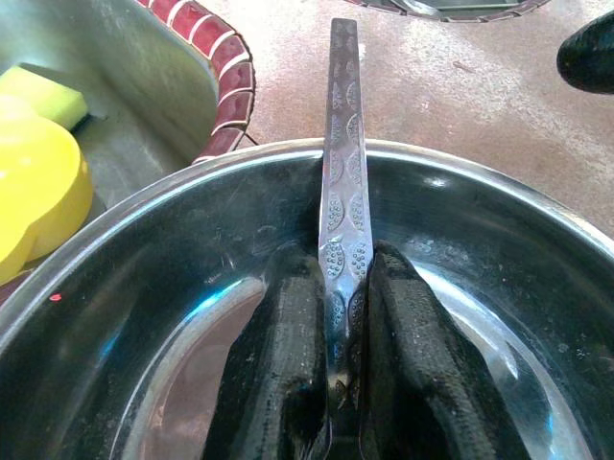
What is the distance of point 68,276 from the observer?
0.284ft

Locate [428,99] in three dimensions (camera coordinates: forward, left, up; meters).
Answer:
(0.166, -0.050, 0.057)

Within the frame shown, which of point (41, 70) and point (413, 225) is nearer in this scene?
point (413, 225)

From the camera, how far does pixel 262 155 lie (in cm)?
10.3

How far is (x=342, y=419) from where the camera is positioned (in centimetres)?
7.4

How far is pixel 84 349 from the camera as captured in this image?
9.4 cm

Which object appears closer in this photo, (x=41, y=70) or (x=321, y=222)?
(x=321, y=222)

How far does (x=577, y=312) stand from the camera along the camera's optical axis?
0.330 ft

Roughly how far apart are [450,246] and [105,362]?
0.328 ft

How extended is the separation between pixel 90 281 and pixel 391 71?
0.15m

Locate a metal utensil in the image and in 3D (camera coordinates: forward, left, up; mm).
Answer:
[341, 191], at (101, -8, 10)

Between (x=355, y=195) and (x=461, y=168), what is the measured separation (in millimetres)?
30

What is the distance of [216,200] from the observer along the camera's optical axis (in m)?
0.10

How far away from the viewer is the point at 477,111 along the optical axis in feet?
0.54

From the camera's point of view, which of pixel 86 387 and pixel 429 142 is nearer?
pixel 86 387

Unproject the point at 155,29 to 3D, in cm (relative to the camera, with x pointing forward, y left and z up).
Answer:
(20.2, 8.3, 10.6)

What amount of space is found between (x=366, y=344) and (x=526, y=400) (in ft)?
0.20

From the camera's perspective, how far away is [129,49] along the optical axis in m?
0.24
